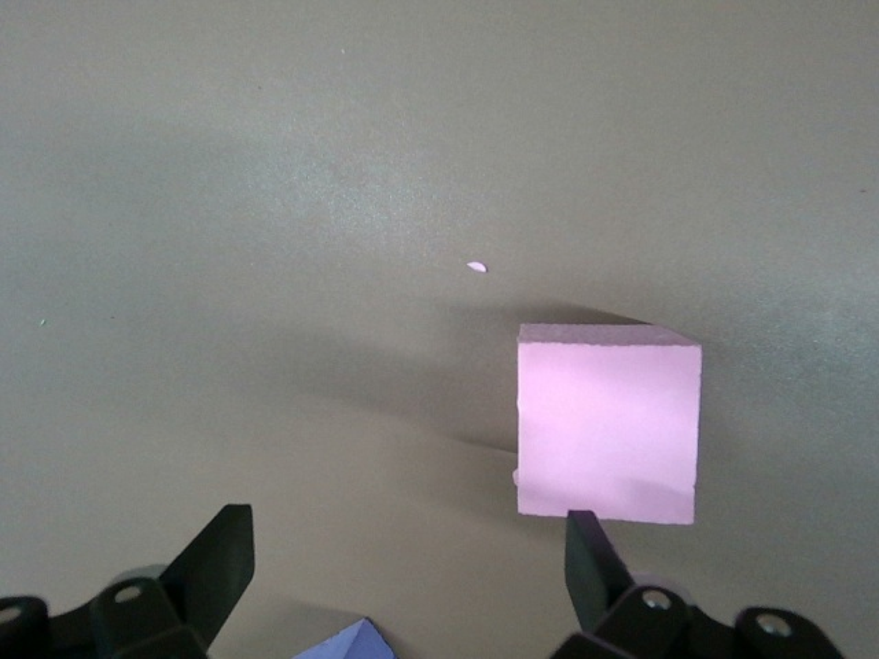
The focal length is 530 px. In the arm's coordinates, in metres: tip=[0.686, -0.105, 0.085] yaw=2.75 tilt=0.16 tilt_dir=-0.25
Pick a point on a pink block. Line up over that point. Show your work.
Pink block: at (607, 424)
Spot straight below the gripper: (453, 445)
Error right in the image ≈ 0.063 m
Error up in the image ≈ 0.029 m
Image right, in the arm's axes = (cos(yaw), sin(yaw)) = (cos(2.75), sin(2.75)) = (-0.924, 0.382)
Image up, in the arm's axes = (-sin(yaw), cos(yaw)) = (-0.382, -0.924)
Move = error right × image right + error up × image up = 0.063 × (-0.924, 0.382) + 0.029 × (-0.382, -0.924) = (-0.069, -0.003) m
Goal = tip + move = (0.686, -0.105) + (-0.069, -0.003) = (0.617, -0.108) m
Distance to move = √((-0.069)² + (-0.003)²) = 0.069 m
Lined up before the move (within 0.02 m)? 0.069 ≥ 0.02, so no
